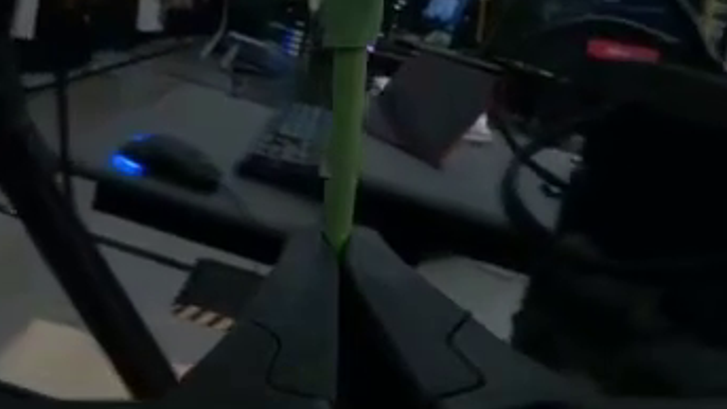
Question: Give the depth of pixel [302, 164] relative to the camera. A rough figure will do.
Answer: 33 inches.

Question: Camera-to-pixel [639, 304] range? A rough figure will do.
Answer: 11 inches.

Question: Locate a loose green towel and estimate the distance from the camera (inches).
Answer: I can't see the loose green towel here.

